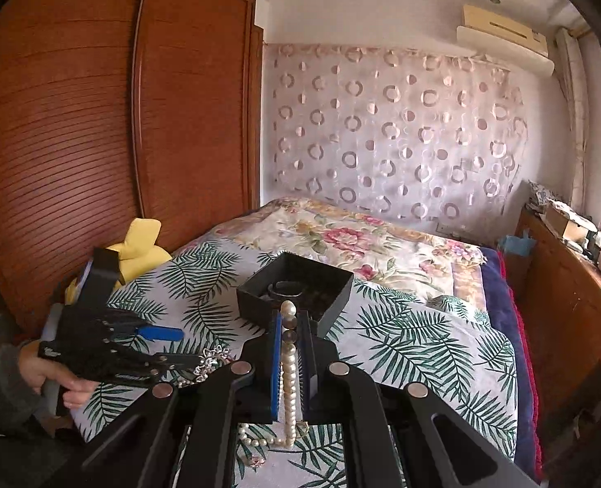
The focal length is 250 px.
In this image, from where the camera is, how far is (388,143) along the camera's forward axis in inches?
73.96

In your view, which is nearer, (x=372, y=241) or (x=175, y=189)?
(x=175, y=189)

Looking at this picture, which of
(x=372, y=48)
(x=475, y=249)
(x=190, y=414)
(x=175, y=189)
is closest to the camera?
(x=190, y=414)

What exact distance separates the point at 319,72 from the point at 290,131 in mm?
642

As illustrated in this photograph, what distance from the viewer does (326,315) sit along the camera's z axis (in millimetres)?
307

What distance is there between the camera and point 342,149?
6.800 feet

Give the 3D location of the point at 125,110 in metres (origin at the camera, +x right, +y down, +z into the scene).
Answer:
(-0.650, -0.521, 0.688)

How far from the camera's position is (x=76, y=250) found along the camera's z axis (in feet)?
2.13

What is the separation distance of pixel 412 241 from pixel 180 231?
1195 mm

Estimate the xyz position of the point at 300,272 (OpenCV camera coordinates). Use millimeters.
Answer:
(0, 48, 423)

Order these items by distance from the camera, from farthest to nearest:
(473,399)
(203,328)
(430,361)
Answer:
(203,328)
(430,361)
(473,399)

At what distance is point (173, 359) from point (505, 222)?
234.6 centimetres

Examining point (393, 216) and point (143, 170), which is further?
point (393, 216)

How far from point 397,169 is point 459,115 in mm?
727

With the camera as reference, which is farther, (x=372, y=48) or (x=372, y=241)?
(x=372, y=48)

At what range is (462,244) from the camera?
127.0 centimetres

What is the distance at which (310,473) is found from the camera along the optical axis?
165 millimetres

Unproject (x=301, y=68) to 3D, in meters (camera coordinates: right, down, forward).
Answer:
(0.031, -1.591, 1.887)

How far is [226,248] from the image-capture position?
0.56 meters

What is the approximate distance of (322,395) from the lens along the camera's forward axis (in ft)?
0.23

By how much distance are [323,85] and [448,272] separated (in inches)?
70.89

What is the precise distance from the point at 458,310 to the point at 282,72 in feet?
7.61

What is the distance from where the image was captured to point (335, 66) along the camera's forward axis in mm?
1770
